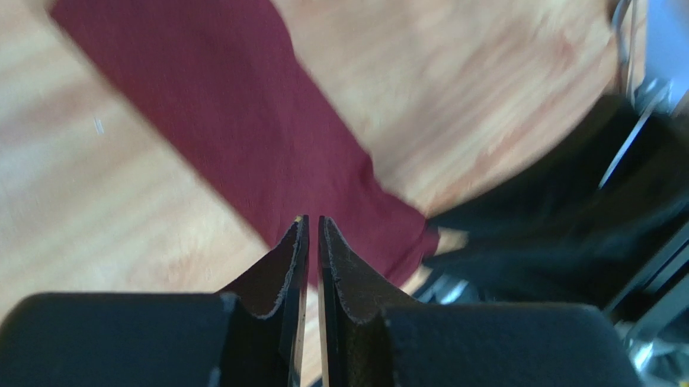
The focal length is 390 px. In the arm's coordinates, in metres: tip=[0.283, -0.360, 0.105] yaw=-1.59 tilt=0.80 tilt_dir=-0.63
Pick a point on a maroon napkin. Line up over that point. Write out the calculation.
Maroon napkin: pixel (174, 23)
Spot straight below the gripper: (232, 175)
Error right in the picture ~ -0.029 m
Error up in the picture ~ 0.081 m
Picture right, in the arm's axes = (cos(yaw), sin(yaw)) = (cos(-1.59), sin(-1.59)) = (-0.019, -1.000)
Picture up, in the arm's axes = (-sin(yaw), cos(yaw)) = (1.000, -0.019)
Move = error right * picture right + error up * picture up = -0.029 * (-0.019, -1.000) + 0.081 * (1.000, -0.019) = (0.082, 0.027) m
New position = tip + move = (0.283, -0.360) + (0.082, 0.027) = (0.365, -0.333) m
Distance to move = sqrt(0.082**2 + 0.027**2) = 0.086 m
Lined up already (within 0.02 m)? 0.086 >= 0.02, so no
